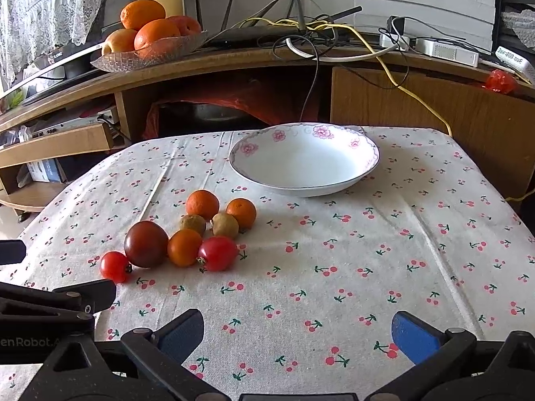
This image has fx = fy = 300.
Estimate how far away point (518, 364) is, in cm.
6.8
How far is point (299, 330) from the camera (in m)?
0.206
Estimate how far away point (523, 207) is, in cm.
52.8
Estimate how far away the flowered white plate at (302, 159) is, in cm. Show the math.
Physical size ~ 17.6 cm
Edges: (229, 159), (378, 159)
Size in pixels = 378 - 229 = 149 px
Depth = focal length * physical size / size in pixels = 300 * 17.6 / 149 = 35.4 cm
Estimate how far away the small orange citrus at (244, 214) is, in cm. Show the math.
Physical size ~ 3.1 cm
Edges: (232, 200), (253, 224)
Size in pixels = sqrt((253 - 232)**2 + (224 - 200)**2) = 32 px
Depth = focal length * physical size / size in pixels = 300 * 3.1 / 32 = 29.1 cm
